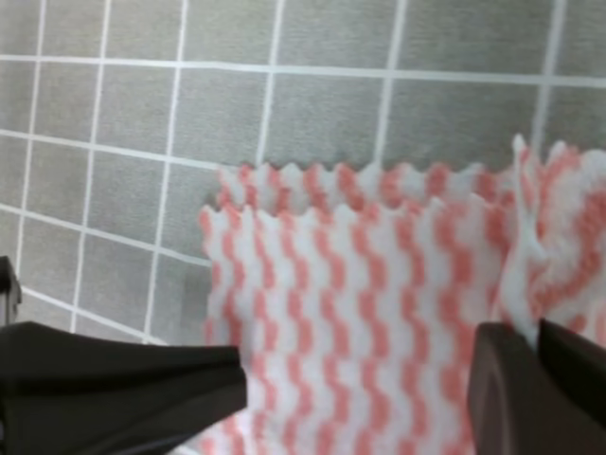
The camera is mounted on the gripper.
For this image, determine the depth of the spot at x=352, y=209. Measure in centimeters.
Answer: about 18.0 centimeters
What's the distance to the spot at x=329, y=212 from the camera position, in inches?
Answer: about 7.3 inches
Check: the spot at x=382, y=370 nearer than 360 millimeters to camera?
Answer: yes
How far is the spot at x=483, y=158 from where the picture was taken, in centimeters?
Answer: about 17.1 centimeters
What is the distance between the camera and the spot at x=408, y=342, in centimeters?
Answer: about 16.2 centimeters
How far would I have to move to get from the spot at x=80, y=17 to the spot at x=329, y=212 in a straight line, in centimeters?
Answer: about 16.5 centimeters
